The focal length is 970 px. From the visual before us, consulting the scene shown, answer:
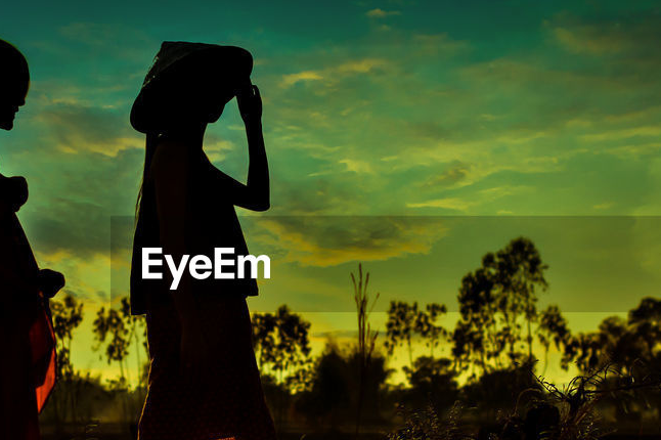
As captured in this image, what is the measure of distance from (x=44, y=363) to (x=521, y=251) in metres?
33.4

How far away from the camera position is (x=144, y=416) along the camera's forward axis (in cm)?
422

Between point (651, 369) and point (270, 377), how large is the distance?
1199 inches

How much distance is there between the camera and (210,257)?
167 inches

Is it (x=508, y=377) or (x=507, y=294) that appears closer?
(x=508, y=377)

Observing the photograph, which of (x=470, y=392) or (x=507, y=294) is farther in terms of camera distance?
(x=507, y=294)

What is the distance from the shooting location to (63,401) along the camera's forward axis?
3198 cm

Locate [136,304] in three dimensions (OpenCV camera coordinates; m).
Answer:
(-0.86, 0.38, 4.26)

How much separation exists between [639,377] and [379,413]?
2392cm

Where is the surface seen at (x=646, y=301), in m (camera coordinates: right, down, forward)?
(12.73, 3.30, 39.18)

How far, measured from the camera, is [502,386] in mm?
26786

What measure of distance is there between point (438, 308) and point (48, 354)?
116 ft

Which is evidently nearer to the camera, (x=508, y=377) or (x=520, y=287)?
(x=508, y=377)

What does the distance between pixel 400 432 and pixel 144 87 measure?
10.2 ft

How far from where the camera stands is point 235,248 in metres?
4.33

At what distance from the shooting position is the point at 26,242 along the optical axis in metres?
3.98

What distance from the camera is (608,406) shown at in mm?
6259

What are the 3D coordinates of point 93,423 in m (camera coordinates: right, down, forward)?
(-1.35, 1.16, 5.43)

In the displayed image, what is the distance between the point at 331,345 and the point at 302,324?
387 centimetres

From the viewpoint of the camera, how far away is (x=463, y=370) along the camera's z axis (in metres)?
38.1

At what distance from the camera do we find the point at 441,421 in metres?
6.34
